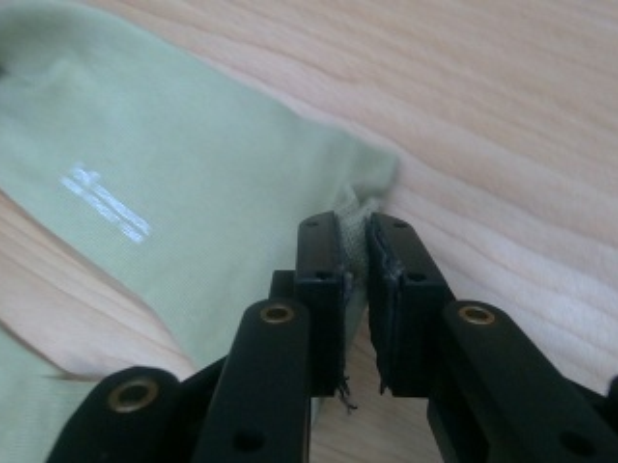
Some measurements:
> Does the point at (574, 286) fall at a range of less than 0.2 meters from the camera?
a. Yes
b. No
a. Yes
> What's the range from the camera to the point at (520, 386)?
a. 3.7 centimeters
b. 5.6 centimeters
b. 5.6 centimeters
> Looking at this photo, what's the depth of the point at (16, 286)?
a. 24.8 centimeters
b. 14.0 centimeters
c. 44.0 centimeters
b. 14.0 centimeters
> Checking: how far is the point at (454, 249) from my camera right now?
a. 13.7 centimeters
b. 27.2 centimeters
a. 13.7 centimeters
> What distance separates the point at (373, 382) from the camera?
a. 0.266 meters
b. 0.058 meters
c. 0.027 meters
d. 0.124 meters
d. 0.124 meters
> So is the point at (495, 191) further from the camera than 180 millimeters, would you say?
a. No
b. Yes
a. No
